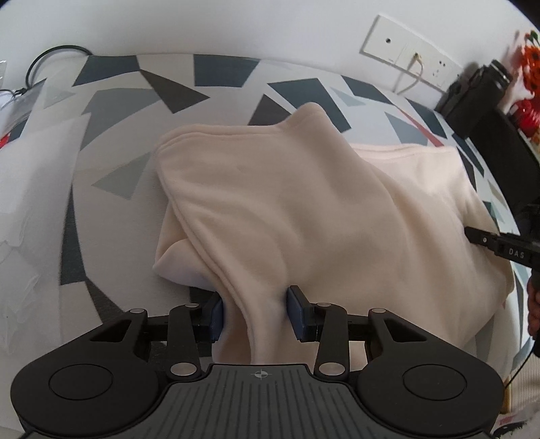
Query: The tabletop located at (111, 111) or point (224, 172): which one is farther away from the camera?
Result: tabletop located at (111, 111)
Query: Point (360, 203) or point (393, 78): which one is farther away from the camera?
Result: point (393, 78)
Query: Point (183, 109) or point (303, 272): which one is farther away from the camera?
Result: point (183, 109)
Query: Point (248, 309) or the cream fleece garment located at (303, 209): which one is farther away from the camera?
Result: cream fleece garment located at (303, 209)
Query: I want to know how far point (406, 77) is from the camera. Measure in mm. Digits only.
Result: 401
Query: Estimate the real-world distance between point (406, 77) and the cream fleece garment located at (303, 209). Measure in mm. Digits only.
Result: 497
